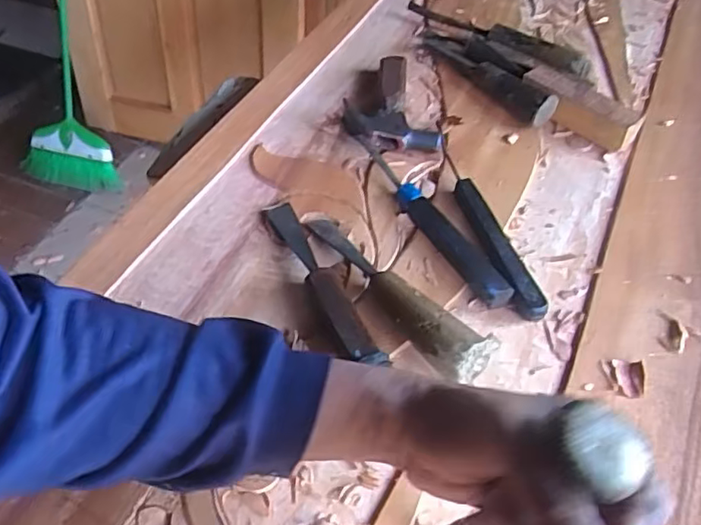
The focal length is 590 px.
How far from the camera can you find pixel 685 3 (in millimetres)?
785

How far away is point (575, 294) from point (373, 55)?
38.4cm

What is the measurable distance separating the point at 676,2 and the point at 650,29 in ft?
0.25

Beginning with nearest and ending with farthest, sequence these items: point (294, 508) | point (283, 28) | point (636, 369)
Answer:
point (294, 508) → point (636, 369) → point (283, 28)

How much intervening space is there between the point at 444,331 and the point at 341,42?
44.5cm

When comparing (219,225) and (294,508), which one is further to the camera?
(219,225)

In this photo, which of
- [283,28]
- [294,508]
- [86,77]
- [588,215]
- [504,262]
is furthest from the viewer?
[86,77]

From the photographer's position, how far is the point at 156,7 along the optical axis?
1.72 meters

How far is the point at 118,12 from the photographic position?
1767mm

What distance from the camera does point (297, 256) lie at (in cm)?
51.9

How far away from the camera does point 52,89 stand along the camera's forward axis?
210.7cm

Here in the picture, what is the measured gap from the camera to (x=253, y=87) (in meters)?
0.69

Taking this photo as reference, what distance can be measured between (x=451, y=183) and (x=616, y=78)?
0.29 m

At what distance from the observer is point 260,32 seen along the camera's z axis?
169.5 cm

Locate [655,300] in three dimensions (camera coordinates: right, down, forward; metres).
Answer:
(0.252, 0.032, 0.492)

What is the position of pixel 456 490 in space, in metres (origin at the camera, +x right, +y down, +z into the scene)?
(0.055, 0.119, 0.310)

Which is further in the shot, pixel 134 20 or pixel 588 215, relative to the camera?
pixel 134 20

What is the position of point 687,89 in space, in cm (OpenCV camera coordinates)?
(37.5, -19.3, 66.2)

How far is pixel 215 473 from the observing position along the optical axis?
0.33 metres

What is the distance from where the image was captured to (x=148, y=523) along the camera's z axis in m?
0.38

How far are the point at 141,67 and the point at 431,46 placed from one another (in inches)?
54.91

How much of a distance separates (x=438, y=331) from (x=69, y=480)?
24.7cm
